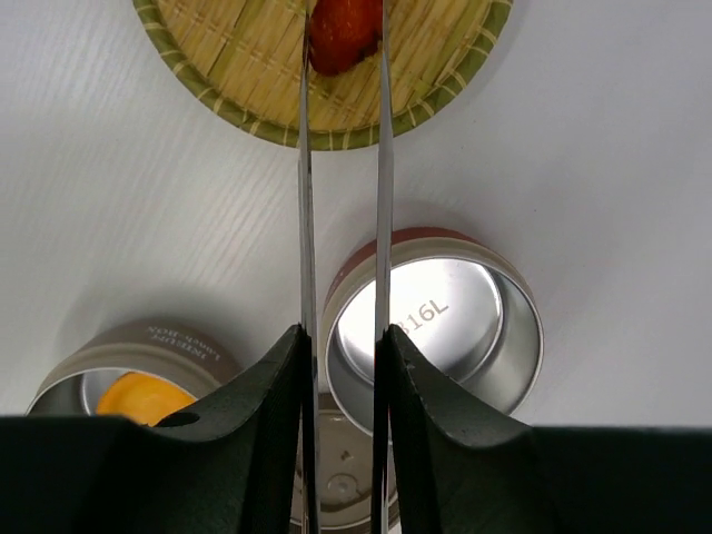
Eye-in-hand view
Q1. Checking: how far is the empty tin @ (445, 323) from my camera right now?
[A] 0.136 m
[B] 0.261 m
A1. B

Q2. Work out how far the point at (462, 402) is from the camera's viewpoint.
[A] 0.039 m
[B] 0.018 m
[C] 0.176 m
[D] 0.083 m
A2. D

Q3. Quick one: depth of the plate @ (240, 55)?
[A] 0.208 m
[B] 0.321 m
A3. A

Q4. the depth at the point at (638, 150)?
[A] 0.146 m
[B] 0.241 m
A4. B

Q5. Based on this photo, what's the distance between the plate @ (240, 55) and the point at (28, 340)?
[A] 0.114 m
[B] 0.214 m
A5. B

